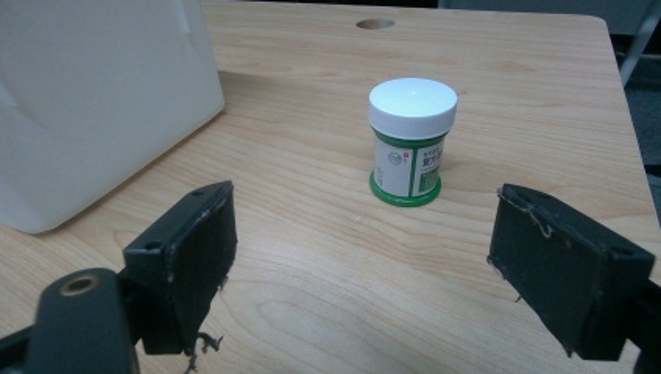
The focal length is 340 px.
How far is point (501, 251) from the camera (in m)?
0.091
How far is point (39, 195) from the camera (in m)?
0.167
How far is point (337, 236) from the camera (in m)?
0.166
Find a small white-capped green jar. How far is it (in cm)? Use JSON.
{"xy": [412, 102], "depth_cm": 15.2}
